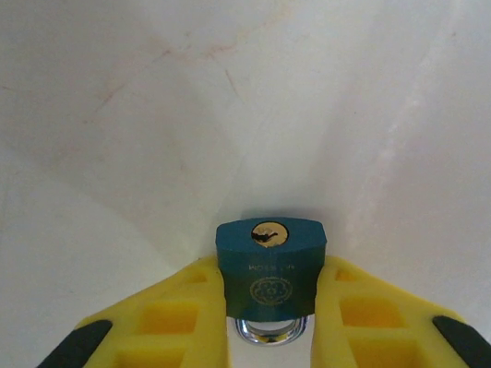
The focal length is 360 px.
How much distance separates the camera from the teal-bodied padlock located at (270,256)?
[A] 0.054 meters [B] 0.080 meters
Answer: B
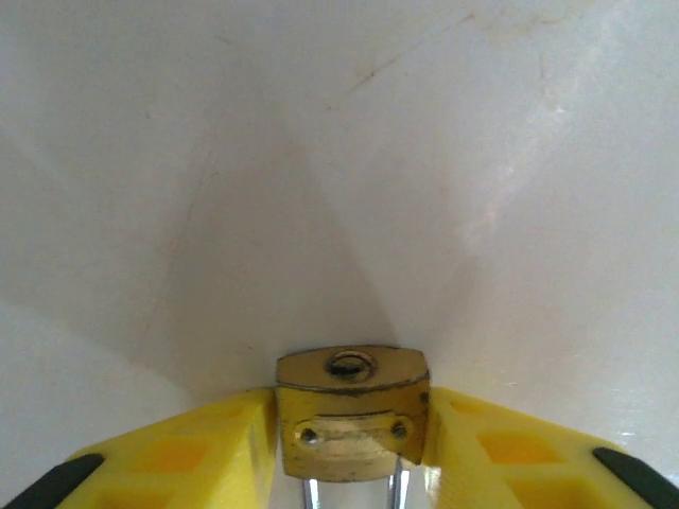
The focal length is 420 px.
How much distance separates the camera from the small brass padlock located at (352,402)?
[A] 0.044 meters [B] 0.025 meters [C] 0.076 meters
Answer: C
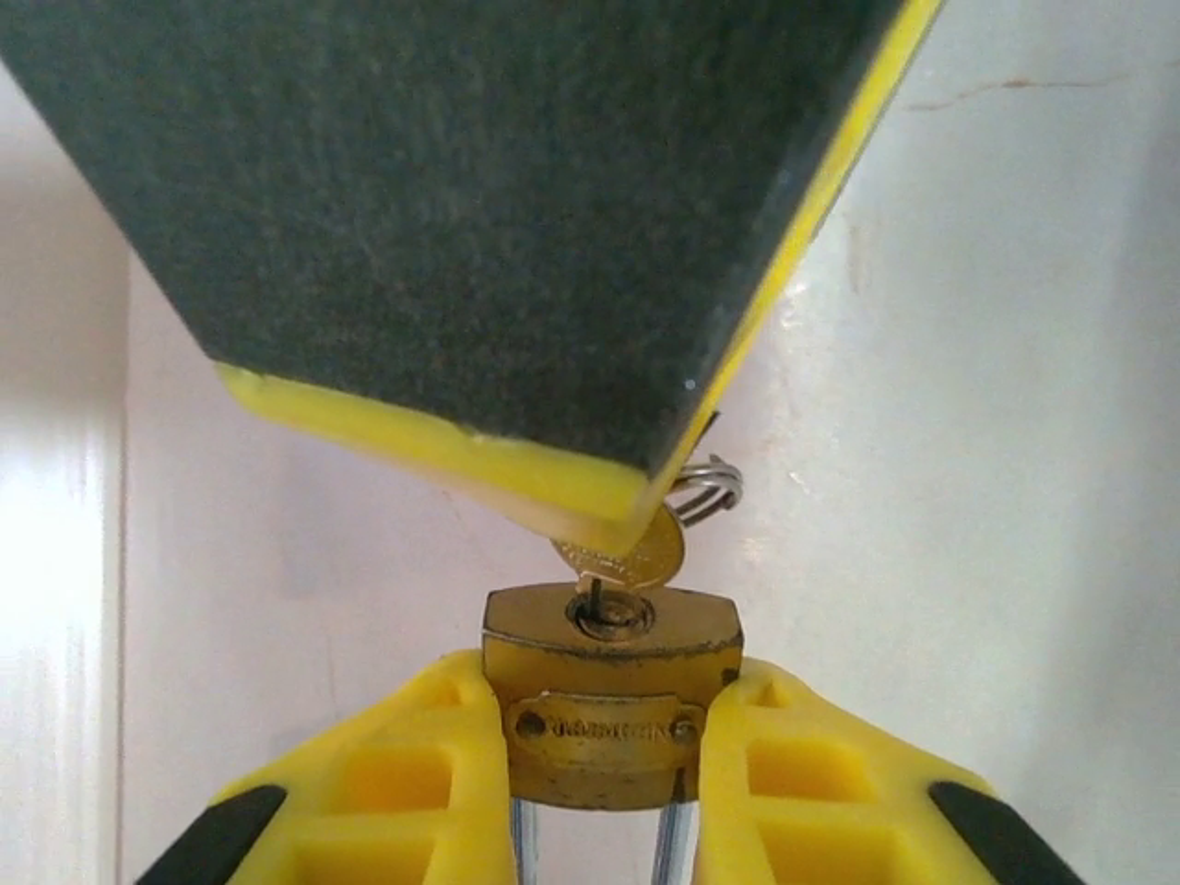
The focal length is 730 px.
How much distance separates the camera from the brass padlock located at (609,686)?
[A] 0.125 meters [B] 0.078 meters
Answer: B
